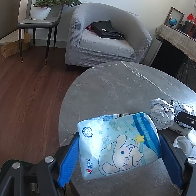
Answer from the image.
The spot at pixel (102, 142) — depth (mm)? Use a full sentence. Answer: The spot at pixel (102, 142) appears at a camera distance of 106 mm.
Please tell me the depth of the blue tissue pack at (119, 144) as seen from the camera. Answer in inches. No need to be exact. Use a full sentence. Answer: The blue tissue pack at (119, 144) lies at roughly 4 in from the camera.
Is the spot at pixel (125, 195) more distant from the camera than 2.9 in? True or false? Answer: True.
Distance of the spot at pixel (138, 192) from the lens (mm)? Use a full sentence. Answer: The range from the camera to the spot at pixel (138, 192) is 118 mm.
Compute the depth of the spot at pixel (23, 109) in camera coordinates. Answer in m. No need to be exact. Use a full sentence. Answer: In this image, the depth of the spot at pixel (23, 109) is roughly 0.76 m.
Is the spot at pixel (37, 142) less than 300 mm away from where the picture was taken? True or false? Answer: False.
